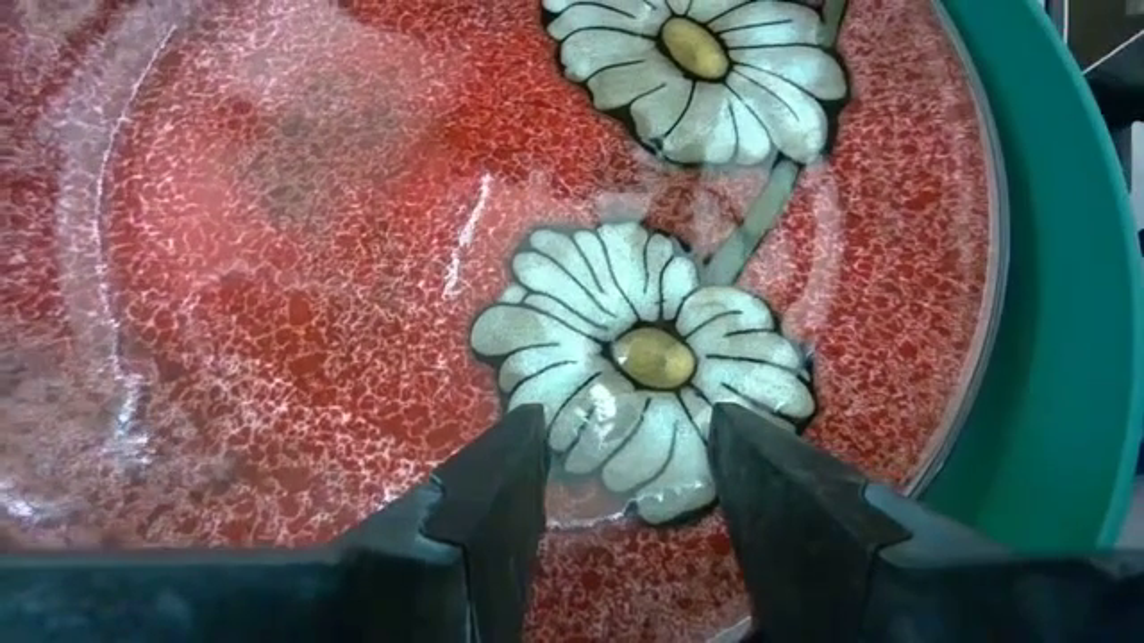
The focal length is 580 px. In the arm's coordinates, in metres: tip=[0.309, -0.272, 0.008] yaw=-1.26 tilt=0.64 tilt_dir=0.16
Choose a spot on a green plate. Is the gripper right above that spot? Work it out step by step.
Green plate: at (1034, 479)
Going straight down, the gripper lands at: (630, 428)
Offset right in the picture ≈ 0.075 m
Offset up in the picture ≈ -0.011 m
Picture right, in the arm's axes = (cos(yaw), sin(yaw)) = (cos(-1.26), sin(-1.26)) = (0.306, -0.952)
Picture up, in the arm's axes = (-sin(yaw), cos(yaw)) = (0.952, 0.306)
Move = offset right · picture right + offset up · picture up = 0.075 · (0.306, -0.952) + (-0.011) · (0.952, 0.306) = (0.012, -0.075) m
Goal = tip + move = (0.309, -0.272) + (0.012, -0.075) = (0.321, -0.347) m
Length of the move = √(0.012² + (-0.075)²) = 0.076 m
Lined up (within 0.02 m)? 0.076 ≥ 0.02, so no
